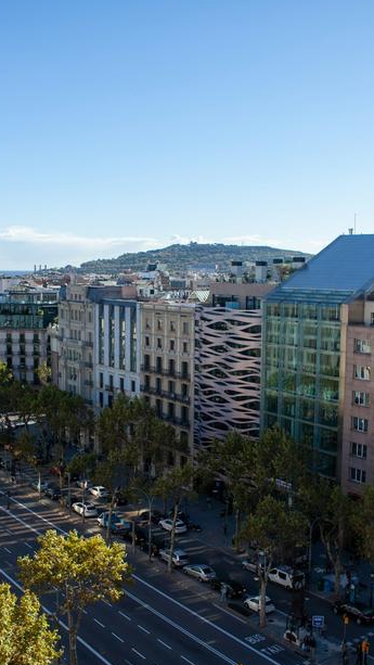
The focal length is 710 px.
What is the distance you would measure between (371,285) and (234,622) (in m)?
39.3

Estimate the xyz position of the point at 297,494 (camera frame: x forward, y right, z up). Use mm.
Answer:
(73321, 11515, -16834)

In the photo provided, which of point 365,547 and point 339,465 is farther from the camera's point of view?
point 339,465

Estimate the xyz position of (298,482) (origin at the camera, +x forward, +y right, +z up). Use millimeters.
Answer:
(73020, 11579, -15526)

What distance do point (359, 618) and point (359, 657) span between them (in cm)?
766

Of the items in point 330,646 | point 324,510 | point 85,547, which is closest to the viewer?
point 85,547

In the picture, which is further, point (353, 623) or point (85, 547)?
point (353, 623)

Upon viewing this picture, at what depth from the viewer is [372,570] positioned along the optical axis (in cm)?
6803

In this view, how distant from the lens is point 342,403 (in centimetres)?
7910

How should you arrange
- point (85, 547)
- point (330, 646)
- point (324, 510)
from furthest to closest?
1. point (324, 510)
2. point (330, 646)
3. point (85, 547)

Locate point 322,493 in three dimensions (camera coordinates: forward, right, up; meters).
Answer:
(69.27, 13.33, -15.80)

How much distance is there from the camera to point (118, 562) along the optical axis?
4789 cm

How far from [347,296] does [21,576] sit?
160ft

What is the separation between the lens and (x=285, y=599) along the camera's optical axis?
67.4 m

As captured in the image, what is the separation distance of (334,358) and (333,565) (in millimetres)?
22402

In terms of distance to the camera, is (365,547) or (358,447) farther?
(358,447)

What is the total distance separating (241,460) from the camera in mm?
77395

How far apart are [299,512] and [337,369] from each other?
1987cm

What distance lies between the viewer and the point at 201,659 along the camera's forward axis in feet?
183

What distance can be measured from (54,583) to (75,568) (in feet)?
5.88

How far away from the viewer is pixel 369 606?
64.0 metres

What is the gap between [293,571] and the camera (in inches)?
2788

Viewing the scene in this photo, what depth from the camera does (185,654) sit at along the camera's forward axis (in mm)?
56435
